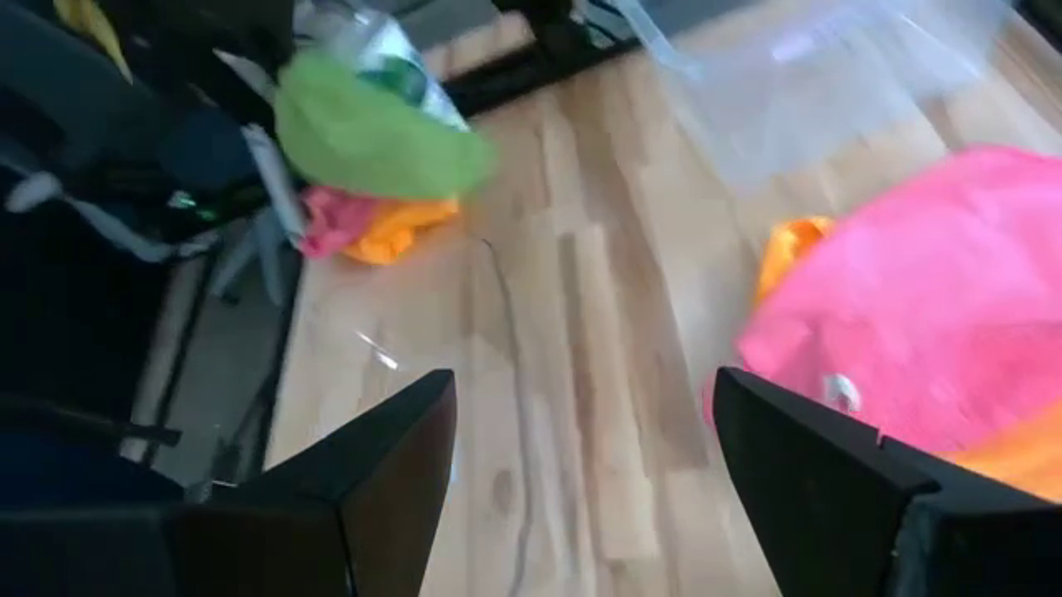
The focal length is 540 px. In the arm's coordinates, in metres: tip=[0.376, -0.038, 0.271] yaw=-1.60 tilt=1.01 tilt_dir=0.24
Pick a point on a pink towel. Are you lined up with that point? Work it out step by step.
Pink towel: pixel (905, 329)
Going straight down, the gripper lands at: (741, 571)
Offset right in the picture ≈ 0.118 m
Offset up in the picture ≈ 0.114 m
Picture right, in the arm's axes = (cos(yaw), sin(yaw)) = (cos(-1.60), sin(-1.60)) = (-0.029, -1.000)
Picture up, in the arm's axes = (-sin(yaw), cos(yaw)) = (1.000, -0.029)
Move = offset right * picture right + offset up * picture up = 0.118 * (-0.029, -1.000) + 0.114 * (1.000, -0.029) = (0.111, -0.121) m
New position = tip + move = (0.376, -0.038) + (0.111, -0.121) = (0.487, -0.159) m
Length of the move = sqrt(0.111^2 + (-0.121)^2) = 0.164 m
Lined up (within 0.02 m)? 0.164 >= 0.02, so no
